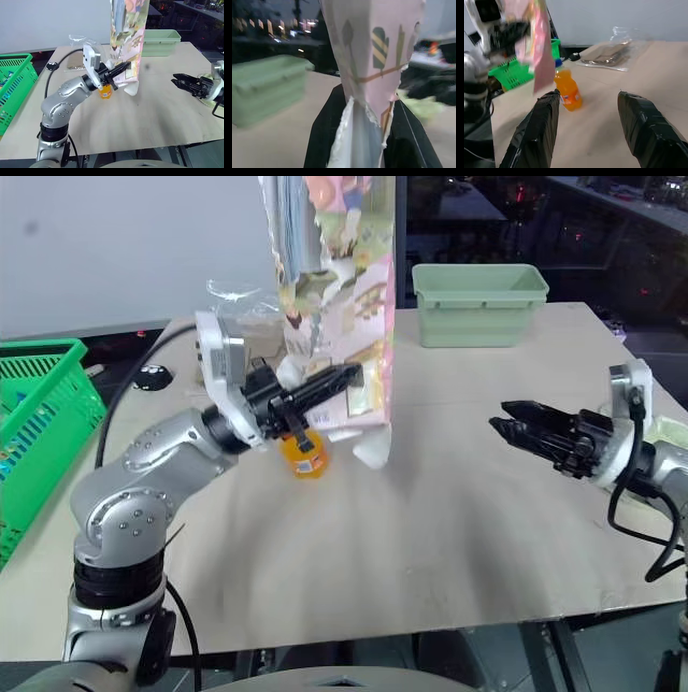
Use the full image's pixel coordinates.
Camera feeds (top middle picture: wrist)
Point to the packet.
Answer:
(373, 40)

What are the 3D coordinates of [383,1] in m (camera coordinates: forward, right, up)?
(0.060, 0.014, 0.030)

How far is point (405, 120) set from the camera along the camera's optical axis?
67 millimetres

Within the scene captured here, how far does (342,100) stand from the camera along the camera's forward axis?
0.240ft

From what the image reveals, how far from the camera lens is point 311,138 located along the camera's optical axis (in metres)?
0.066

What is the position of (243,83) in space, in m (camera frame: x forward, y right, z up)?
(0.409, -0.244, 0.002)

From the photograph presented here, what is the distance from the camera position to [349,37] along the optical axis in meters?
0.068

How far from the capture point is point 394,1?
0.204 ft

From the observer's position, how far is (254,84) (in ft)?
1.431

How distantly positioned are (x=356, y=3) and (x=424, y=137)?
56 mm

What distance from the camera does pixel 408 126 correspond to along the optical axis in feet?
0.212
